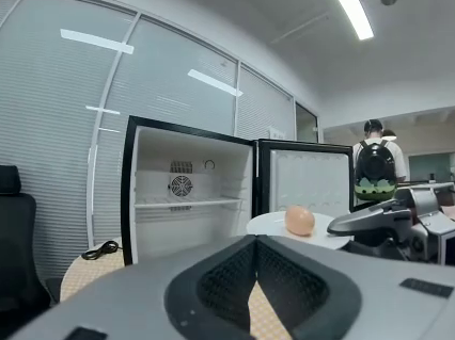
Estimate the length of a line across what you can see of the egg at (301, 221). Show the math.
True size ≈ 4.2 cm
Opposite edges: (285, 221), (314, 221)
Apparent size = 314 − 285 = 29 px
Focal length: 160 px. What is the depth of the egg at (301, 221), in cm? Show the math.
Depth = focal length × true size / apparent size = 160 × 4.2 / 29 = 23.2 cm
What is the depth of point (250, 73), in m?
1.758
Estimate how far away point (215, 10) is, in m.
1.441
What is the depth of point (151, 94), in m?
1.014
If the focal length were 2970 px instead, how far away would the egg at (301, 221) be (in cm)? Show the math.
Depth = focal length × true size / apparent size = 2970 × 4.2 / 29 = 430.1 cm
